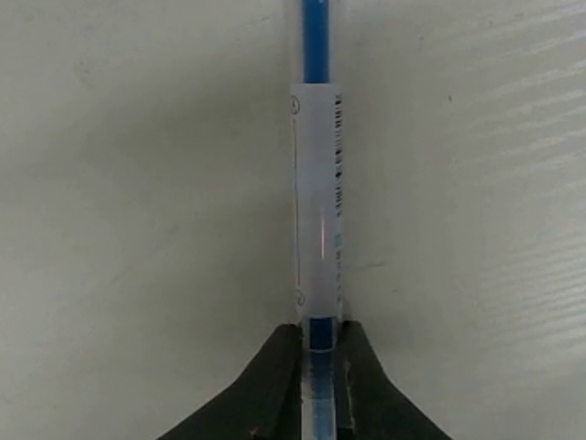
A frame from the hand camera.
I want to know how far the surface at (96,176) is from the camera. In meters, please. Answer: Close to 0.149 meters.
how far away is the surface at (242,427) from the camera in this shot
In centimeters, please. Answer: It's 8.7 centimeters away.
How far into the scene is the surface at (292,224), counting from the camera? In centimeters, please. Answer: Depth: 14.6 centimeters.
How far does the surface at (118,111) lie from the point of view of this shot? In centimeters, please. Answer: Approximately 14.3 centimeters.
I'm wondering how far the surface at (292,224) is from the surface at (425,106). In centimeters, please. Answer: 3.7 centimeters
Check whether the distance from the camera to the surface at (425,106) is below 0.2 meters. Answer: yes
